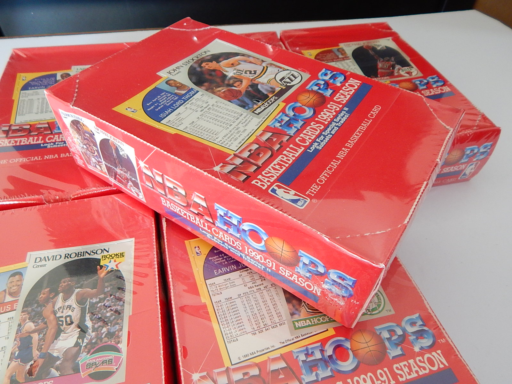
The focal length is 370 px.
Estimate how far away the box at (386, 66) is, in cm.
41.4
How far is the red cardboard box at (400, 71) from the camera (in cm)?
41.4
